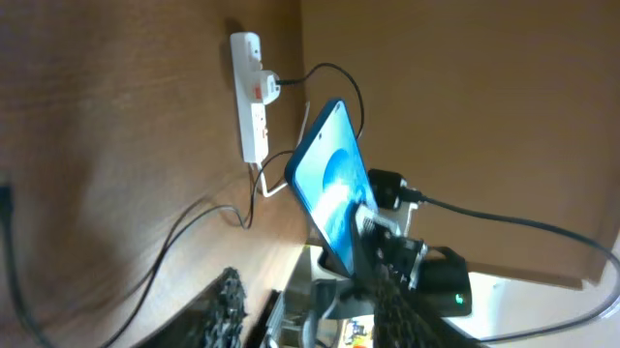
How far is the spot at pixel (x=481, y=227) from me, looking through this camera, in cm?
85.7 centimeters
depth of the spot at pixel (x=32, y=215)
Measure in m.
0.220 meters
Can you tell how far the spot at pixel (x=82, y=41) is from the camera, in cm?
24.8 centimeters
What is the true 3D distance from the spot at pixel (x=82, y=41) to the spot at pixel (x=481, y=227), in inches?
36.4 inches
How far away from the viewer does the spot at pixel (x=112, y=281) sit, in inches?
11.3 inches
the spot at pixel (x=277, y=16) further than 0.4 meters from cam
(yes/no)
yes
